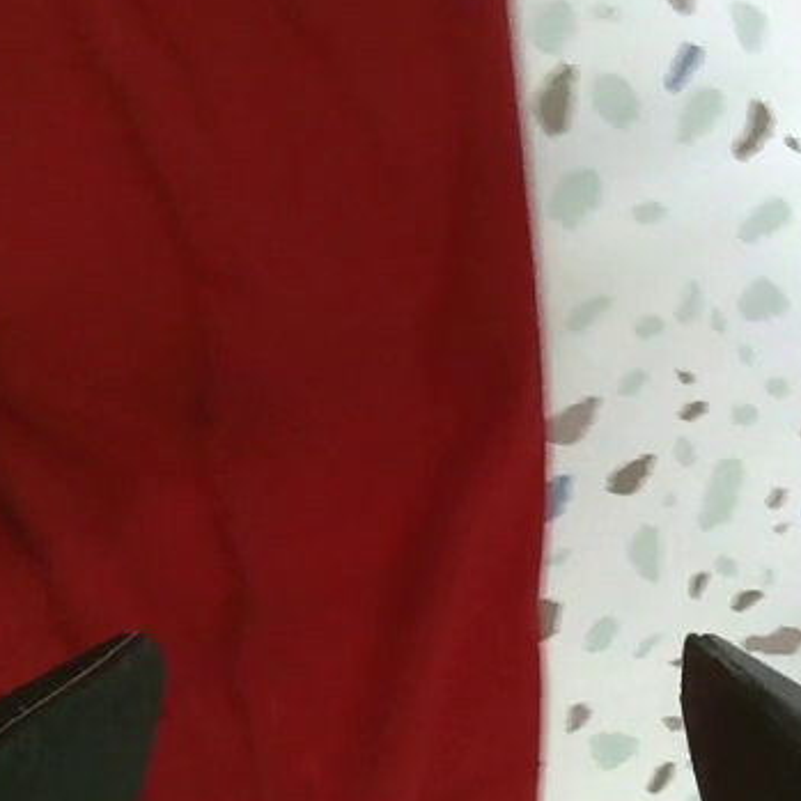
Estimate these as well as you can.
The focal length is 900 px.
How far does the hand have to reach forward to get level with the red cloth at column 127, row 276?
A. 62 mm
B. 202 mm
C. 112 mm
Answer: C. 112 mm
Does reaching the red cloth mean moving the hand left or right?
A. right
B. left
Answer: B. left
